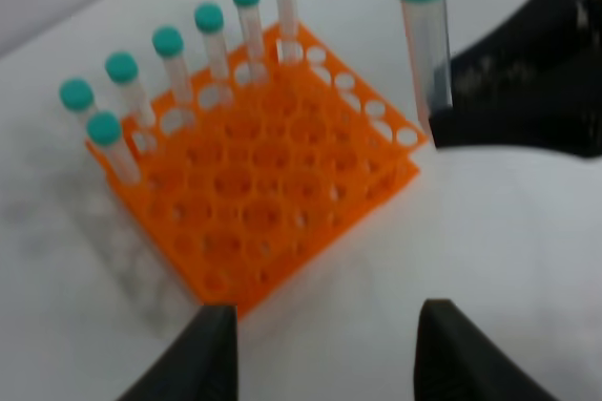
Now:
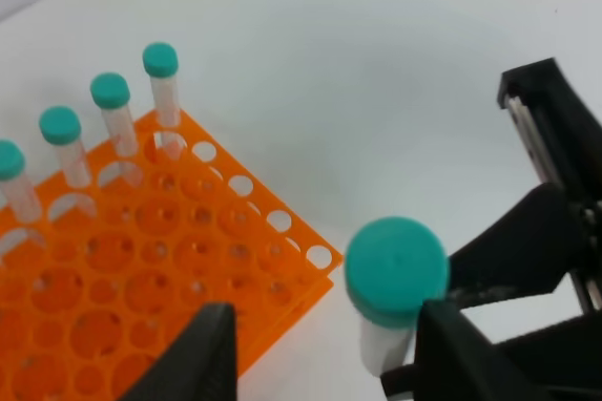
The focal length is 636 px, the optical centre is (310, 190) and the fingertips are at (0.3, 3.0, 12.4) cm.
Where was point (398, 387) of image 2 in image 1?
[444, 135]
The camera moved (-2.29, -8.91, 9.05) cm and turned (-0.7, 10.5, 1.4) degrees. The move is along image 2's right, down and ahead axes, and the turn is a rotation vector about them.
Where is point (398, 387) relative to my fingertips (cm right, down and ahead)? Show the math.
In image 1: (444, 135)
Lens distortion: small
Corrected for the turn = (444, 135) rotated by (0.7, -10.5, -1.4) degrees = (324, 127)
Shift in y = 127 - 387 = -260 px
Pixels from centre = 127 - 190 = -63 px
Depth = (focal length · move down - pixels from centre · move ahead) / shift = (636 · (-8.91) - (-63) · 9.05) / (-260) = (-5666.76 - (-570.15)) / (-260) = -5096.61 / (-260) = 19.6 cm
Right of the camera = (x - centre x) · depth / focal length = (398 - 310) · 19.6 / 636 = 2.7 cm
Down from the camera = (y - centre y) · depth / focal length = (387 - 190) · 19.6 / 636 = 6.1 cm
Offset = (right, down, depth) - fingertips = (2.7, 6.1, 19.6) - (0.3, 3.0, 12.4) = (2.4, 3.1, 7.2) cm
Between the fingers? no
